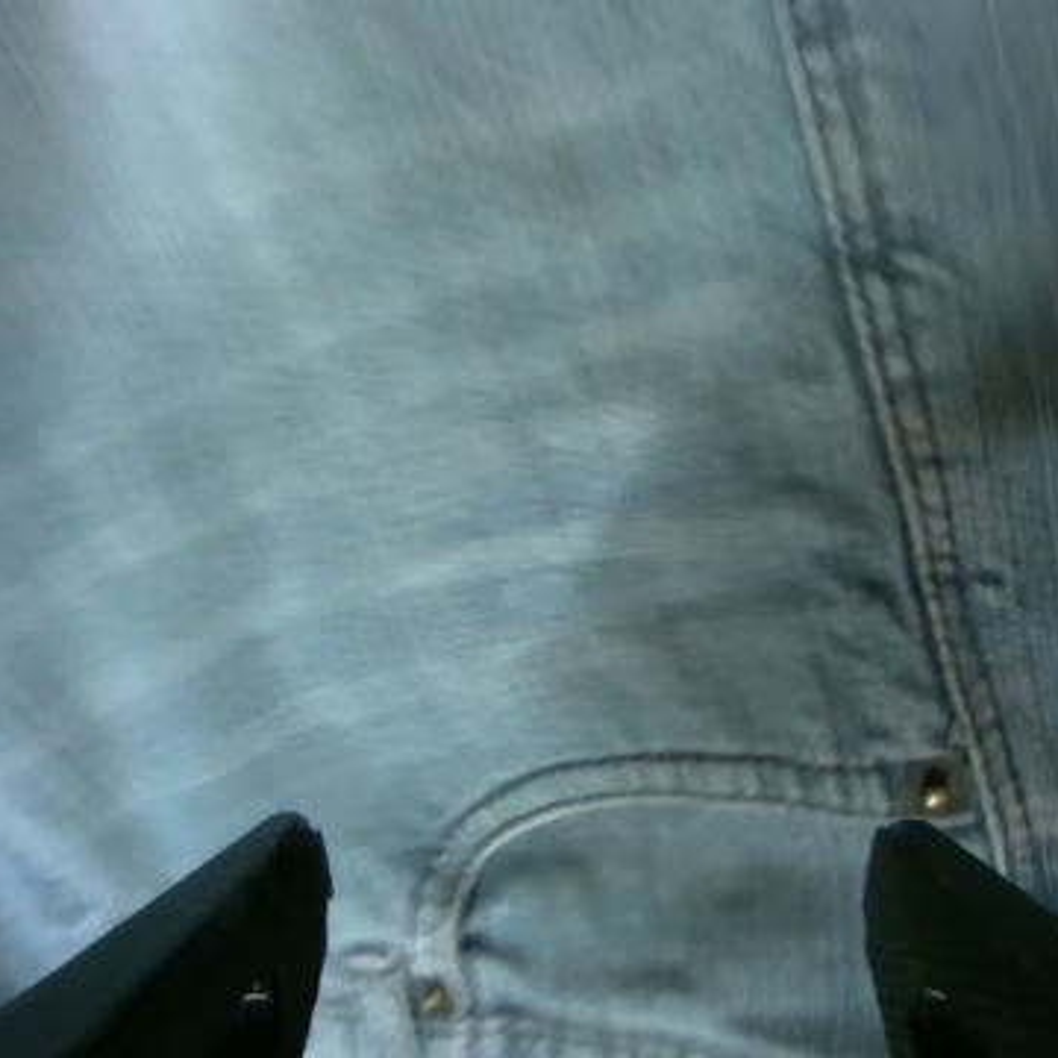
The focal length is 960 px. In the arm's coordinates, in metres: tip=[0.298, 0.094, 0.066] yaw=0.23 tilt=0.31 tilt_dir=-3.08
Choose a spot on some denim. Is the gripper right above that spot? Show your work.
Denim: at (539, 436)
Spot straight below the gripper: (717, 605)
Error right in the picture ≈ -0.029 m
Error up in the picture ≈ 0.025 m
Picture right, in the arm's axes = (cos(yaw), sin(yaw)) = (cos(0.23), sin(0.23)) = (0.974, 0.228)
Picture up, in the arm's axes = (-sin(yaw), cos(yaw)) = (-0.228, 0.974)
Move = error right × picture right + error up × picture up = -0.029 × (0.974, 0.228) + 0.025 × (-0.228, 0.974) = (-0.034, 0.018) m
Goal = tip + move = (0.298, 0.094) + (-0.034, 0.018) = (0.264, 0.112) m
Distance to move = √((-0.034)² + 0.018²) = 0.038 m
Lined up (within 0.02 m)? 0.038 ≥ 0.02, so no
